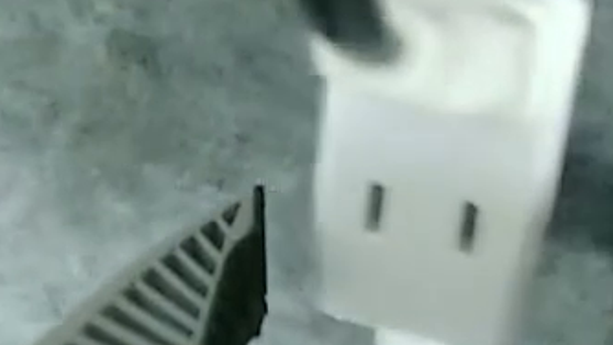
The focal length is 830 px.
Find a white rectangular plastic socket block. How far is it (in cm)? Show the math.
Location: (439, 156)
Edge pixels: (321, 123), (561, 170)
Size in pixels = sqrt((561 - 321)**2 + (170 - 123)**2) = 245 px
Physical size ~ 3.0 cm
Depth = focal length * physical size / size in pixels = 830 * 3.0 / 245 = 10.2 cm
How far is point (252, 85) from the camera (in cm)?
11.9
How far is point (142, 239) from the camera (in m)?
0.130
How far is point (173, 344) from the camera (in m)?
0.091
